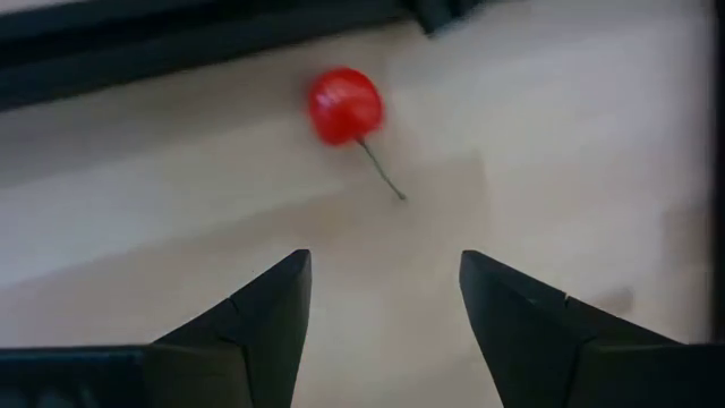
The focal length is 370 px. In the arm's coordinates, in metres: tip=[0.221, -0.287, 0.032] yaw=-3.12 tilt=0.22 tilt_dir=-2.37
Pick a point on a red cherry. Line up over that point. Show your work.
Red cherry: at (346, 108)
Where the gripper would land: (372, 230)
Error right in the image: about -0.013 m
Error up in the image: about 0.047 m
Image right, in the arm's axes = (cos(yaw), sin(yaw)) = (cos(-3.12), sin(-3.12)) = (-1.000, -0.022)
Image up, in the arm's axes = (-sin(yaw), cos(yaw)) = (0.022, -1.000)
Move = error right * image right + error up * image up = -0.013 * (-1.000, -0.022) + 0.047 * (0.022, -1.000) = (0.014, -0.047) m
New position = tip + move = (0.221, -0.287) + (0.014, -0.047) = (0.235, -0.334) m
Distance to move = sqrt(0.014^2 + (-0.047)^2) = 0.049 m
Lined up before the move (within 0.02 m)? 0.049 >= 0.02, so no
